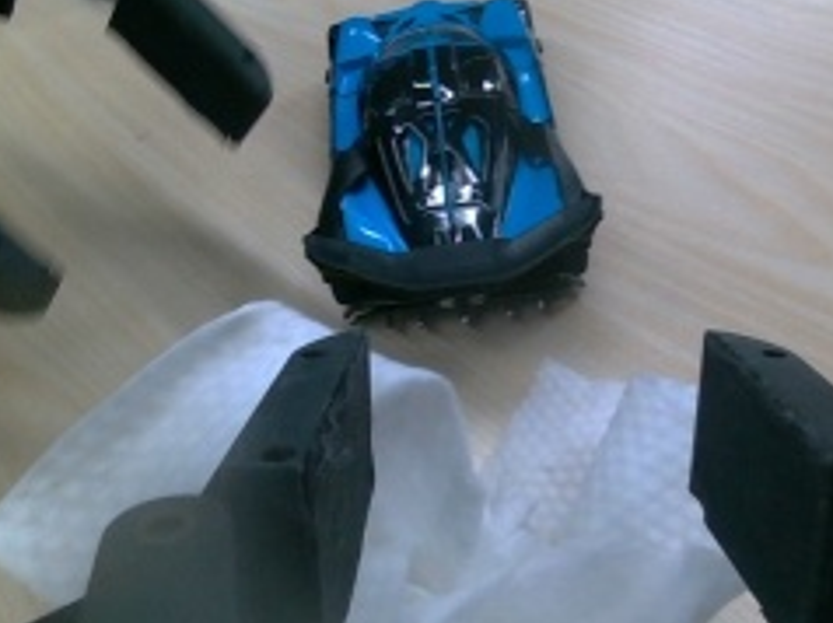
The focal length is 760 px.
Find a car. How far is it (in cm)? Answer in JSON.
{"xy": [453, 152], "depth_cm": 19.0}
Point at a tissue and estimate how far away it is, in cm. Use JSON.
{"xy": [498, 607], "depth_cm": 13.7}
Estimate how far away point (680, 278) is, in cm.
19.7
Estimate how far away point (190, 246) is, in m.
0.225
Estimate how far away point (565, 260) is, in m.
0.178
